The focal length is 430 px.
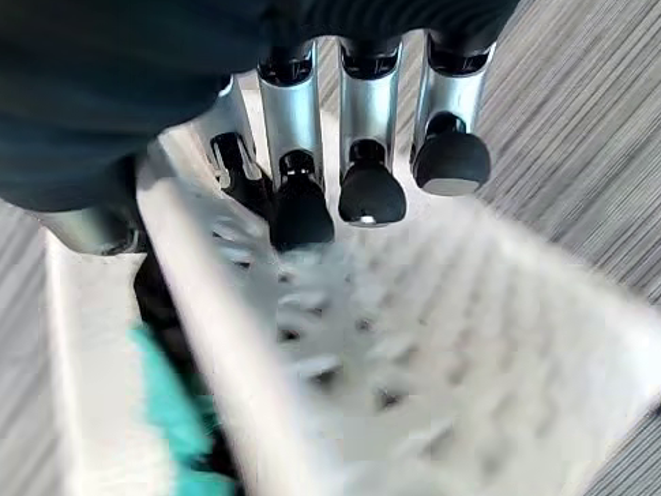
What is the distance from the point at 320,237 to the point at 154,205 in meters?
0.043

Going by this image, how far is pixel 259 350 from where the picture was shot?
101 millimetres

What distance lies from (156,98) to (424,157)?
7.9cm

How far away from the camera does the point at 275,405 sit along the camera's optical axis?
0.317ft

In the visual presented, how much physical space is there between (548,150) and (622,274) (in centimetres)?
20.0

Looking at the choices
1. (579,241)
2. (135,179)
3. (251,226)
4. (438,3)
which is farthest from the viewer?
(579,241)

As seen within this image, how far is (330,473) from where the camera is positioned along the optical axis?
3.69 inches

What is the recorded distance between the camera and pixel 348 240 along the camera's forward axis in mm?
165

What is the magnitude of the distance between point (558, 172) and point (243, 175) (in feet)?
2.053

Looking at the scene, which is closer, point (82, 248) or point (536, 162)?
point (82, 248)

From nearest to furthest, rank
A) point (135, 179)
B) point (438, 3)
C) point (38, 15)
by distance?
point (38, 15)
point (438, 3)
point (135, 179)

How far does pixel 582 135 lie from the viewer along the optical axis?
0.626 meters

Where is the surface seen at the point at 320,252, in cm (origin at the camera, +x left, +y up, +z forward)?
(0.3, -0.2, 14.7)

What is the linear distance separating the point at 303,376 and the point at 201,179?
5.7 centimetres

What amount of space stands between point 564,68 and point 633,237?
26.2cm

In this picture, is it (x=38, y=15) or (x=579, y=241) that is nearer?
(x=38, y=15)

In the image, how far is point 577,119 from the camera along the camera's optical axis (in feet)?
2.077

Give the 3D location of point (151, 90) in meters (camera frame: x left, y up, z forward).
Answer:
(0.026, 0.023, 0.064)

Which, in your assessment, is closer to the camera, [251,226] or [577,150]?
[251,226]

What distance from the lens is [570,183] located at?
62.6 centimetres

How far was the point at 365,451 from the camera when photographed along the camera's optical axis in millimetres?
103

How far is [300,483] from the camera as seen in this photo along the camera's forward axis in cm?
9.1

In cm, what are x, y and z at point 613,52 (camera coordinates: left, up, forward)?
(-39.6, 27.3, 62.3)
